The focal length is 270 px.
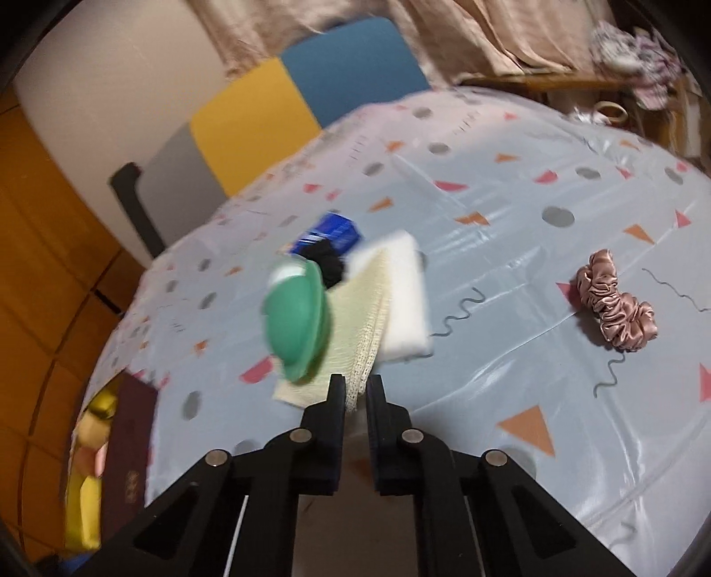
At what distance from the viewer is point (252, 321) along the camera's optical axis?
265 millimetres

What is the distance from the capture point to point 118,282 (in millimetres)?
1051

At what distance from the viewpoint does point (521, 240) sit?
7.12 inches

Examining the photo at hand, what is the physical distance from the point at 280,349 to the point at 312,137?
794mm

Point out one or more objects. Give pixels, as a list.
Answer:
- folded cream mesh cloth (360, 320)
- pink scrunchie (616, 306)

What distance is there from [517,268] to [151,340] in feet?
1.66

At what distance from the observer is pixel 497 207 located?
213 millimetres

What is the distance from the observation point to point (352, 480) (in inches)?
5.24

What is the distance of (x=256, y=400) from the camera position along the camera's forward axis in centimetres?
19.8

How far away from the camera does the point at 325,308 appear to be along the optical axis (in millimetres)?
154

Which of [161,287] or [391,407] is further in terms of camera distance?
[161,287]

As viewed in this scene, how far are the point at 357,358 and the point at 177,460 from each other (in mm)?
206

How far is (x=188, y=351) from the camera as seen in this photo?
0.29 m

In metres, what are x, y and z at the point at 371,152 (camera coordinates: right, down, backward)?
(0.029, -0.247, -0.376)

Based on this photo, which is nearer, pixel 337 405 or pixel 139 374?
pixel 337 405

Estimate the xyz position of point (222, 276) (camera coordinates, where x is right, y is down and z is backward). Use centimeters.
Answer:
(-19.7, -5.2, -37.9)

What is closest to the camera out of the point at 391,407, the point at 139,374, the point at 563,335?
the point at 391,407

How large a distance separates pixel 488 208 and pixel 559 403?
180mm
